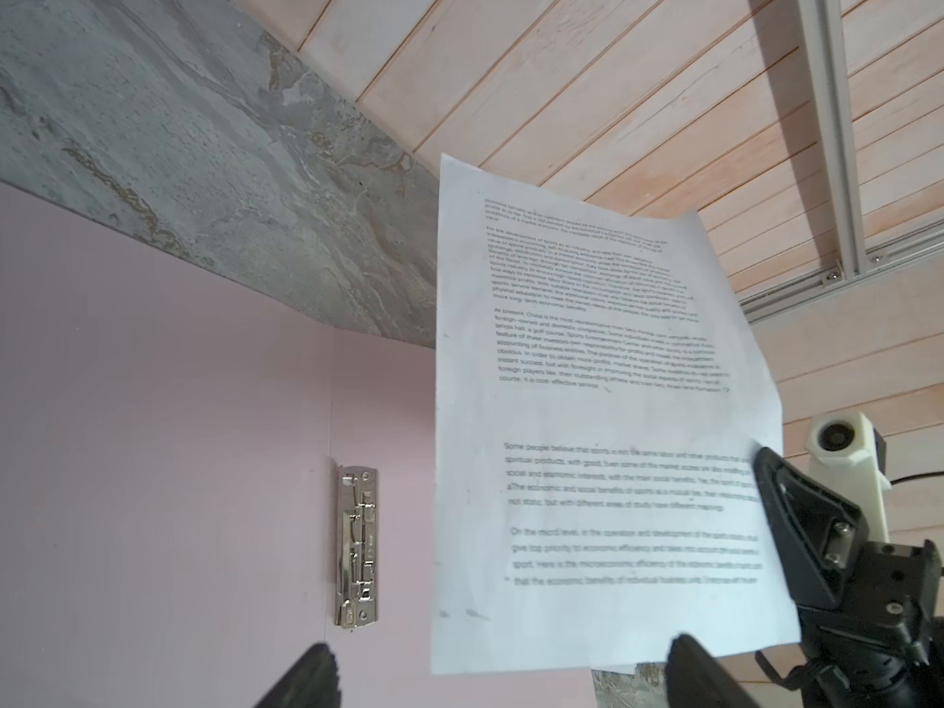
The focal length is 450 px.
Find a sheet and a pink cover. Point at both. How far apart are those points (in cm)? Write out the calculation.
Sheet: pixel (609, 402), depth ≈ 22.8 cm
Pink cover: pixel (122, 416), depth ≈ 23.0 cm
Offset across the image ≈ 25.1 cm
Depth offset = 23.0 − 22.8 = 0.2 cm
Straight-line distance = √(offset across the image² + depth offset²) = √(25.1² + 0.2²) = 25.1 cm
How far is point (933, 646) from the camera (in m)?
0.266
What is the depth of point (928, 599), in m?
0.227
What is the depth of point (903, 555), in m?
0.247
